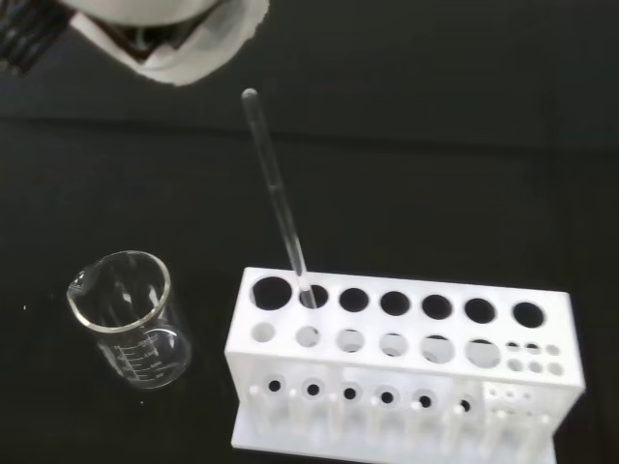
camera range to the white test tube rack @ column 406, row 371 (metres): 0.374
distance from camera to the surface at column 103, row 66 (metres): 0.756
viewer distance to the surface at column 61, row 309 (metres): 0.520
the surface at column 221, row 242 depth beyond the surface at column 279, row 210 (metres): 0.193
